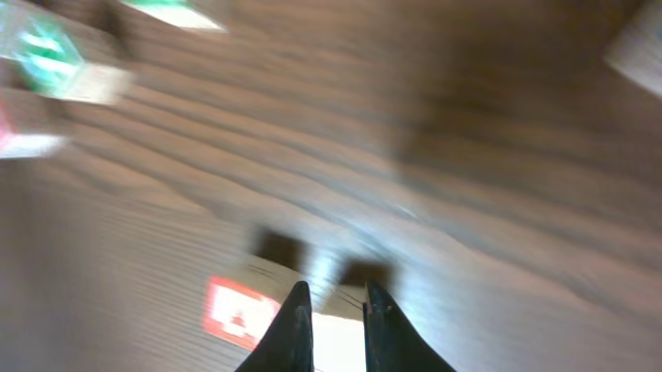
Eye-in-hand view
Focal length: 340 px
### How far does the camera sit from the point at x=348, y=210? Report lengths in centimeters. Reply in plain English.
From the viewpoint of this photo, the point at x=348, y=210 is 15.9 cm away.

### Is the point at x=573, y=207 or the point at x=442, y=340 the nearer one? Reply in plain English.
Out of the point at x=573, y=207 and the point at x=442, y=340, closest to the camera is the point at x=573, y=207.

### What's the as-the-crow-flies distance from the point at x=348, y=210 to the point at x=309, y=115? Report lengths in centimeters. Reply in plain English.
Measured in 3D, the distance from the point at x=348, y=210 to the point at x=309, y=115 is 4.8 cm.

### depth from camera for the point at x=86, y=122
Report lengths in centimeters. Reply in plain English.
The point at x=86, y=122 sits 19.9 cm from the camera.

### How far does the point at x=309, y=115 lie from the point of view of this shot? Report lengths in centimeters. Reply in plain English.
The distance between the lens and the point at x=309, y=115 is 15.9 cm.

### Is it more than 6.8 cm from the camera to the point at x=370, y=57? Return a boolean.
True

